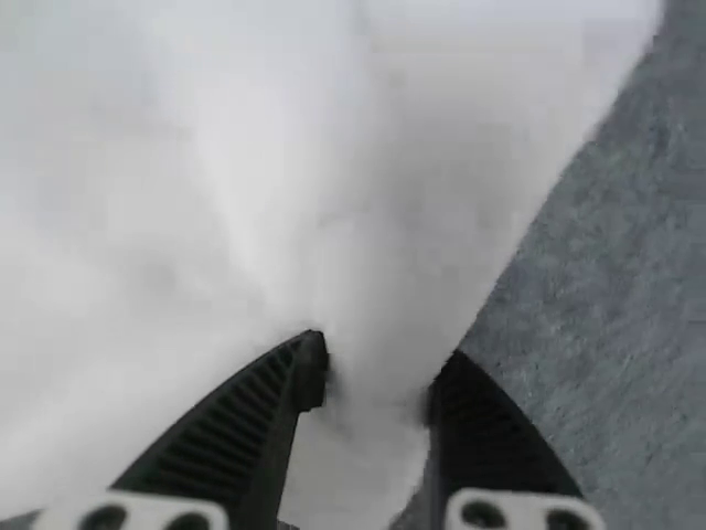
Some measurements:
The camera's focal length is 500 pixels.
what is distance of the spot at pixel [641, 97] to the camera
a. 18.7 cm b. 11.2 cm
a. 18.7 cm
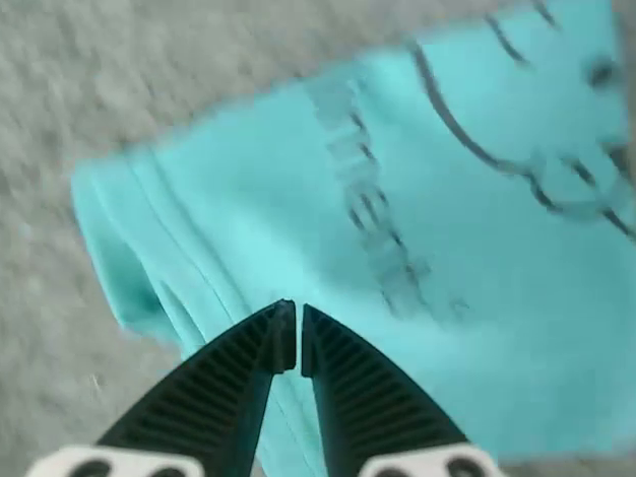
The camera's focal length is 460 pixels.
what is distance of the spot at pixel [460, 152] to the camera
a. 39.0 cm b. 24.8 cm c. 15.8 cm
c. 15.8 cm
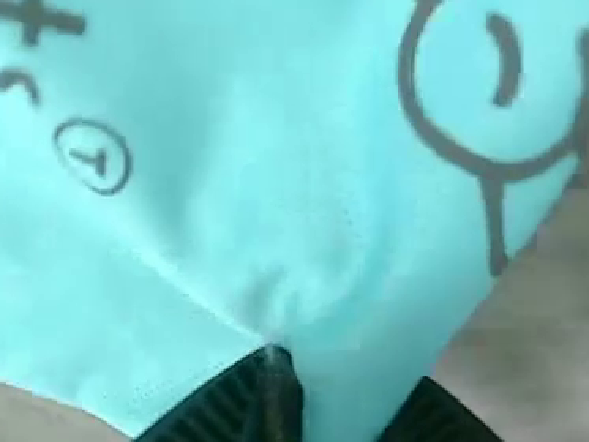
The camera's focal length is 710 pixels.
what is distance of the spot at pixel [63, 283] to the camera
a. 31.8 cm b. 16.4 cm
b. 16.4 cm
